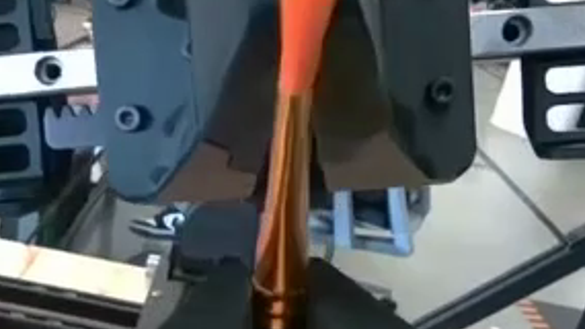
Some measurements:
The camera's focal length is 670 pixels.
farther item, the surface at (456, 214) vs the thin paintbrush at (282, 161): surface at (456, 214)
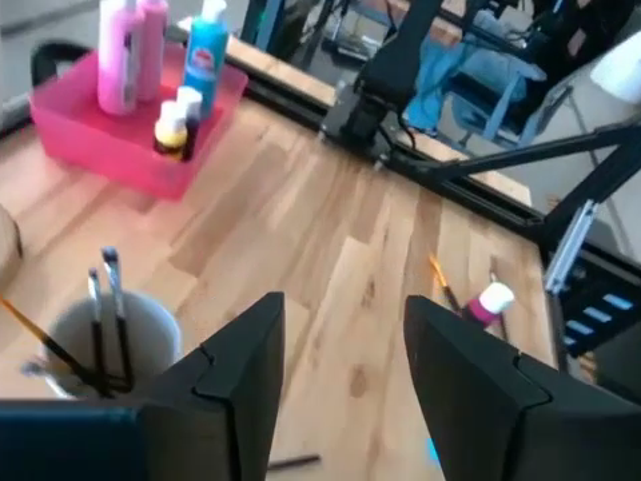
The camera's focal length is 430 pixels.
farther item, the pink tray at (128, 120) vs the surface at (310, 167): surface at (310, 167)
